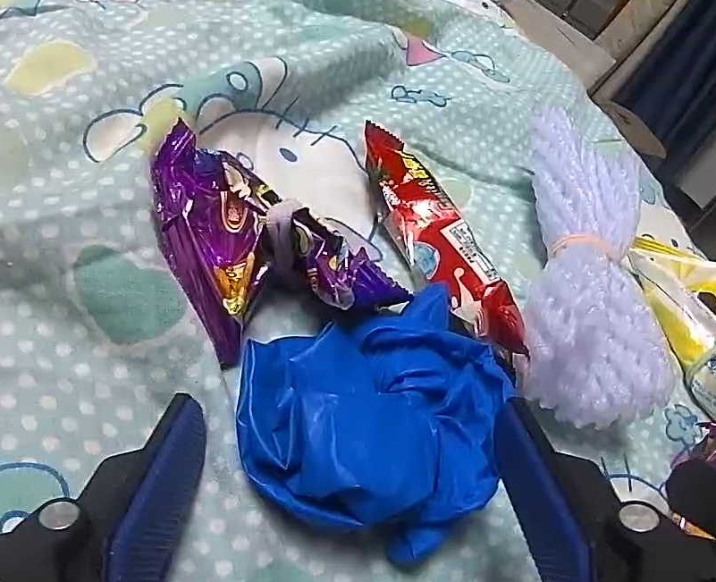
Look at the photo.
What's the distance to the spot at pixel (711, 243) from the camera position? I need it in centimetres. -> about 165.7cm
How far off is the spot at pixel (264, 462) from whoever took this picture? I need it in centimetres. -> about 10.7cm
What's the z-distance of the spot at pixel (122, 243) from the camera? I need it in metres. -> about 0.121m
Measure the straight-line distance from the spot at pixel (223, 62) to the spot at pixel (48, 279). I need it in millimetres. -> about 121mm
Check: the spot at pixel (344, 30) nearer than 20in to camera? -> yes
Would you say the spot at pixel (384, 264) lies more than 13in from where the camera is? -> no
